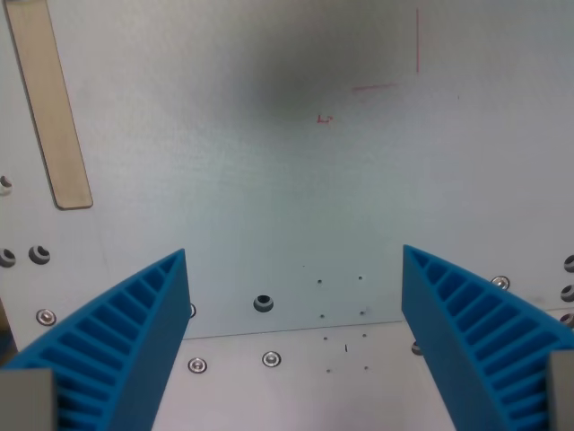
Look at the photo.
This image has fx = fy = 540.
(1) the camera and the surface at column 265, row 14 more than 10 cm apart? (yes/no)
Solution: Yes.
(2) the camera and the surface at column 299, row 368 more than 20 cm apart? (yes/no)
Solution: Yes.
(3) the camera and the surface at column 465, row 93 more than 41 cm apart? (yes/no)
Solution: No.
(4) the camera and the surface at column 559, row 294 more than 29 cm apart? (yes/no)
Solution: Yes.
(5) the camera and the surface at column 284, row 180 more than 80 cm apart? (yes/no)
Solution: No.
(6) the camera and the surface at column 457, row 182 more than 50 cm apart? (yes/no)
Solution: No.
